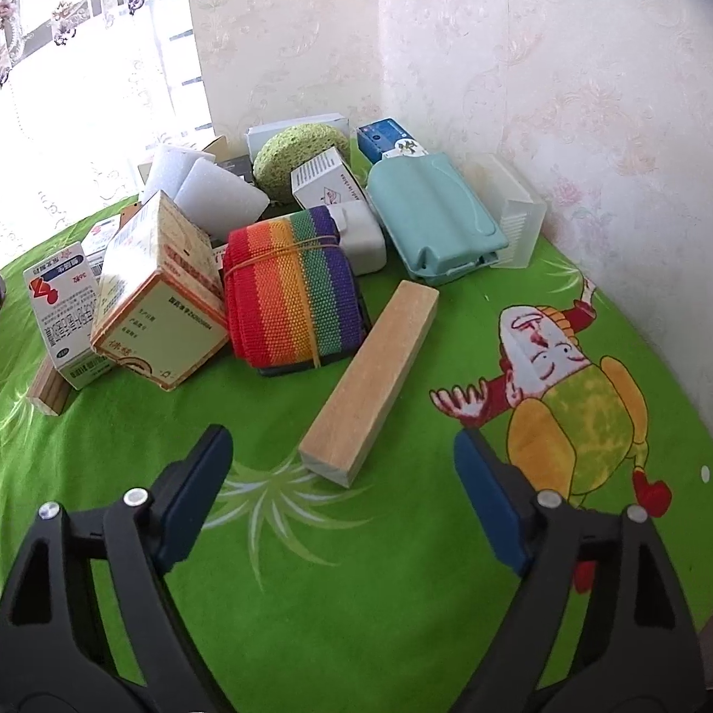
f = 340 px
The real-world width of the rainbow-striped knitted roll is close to 6 cm.
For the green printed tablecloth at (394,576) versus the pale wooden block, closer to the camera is the green printed tablecloth.
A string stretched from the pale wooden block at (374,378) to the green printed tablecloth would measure 7 cm.
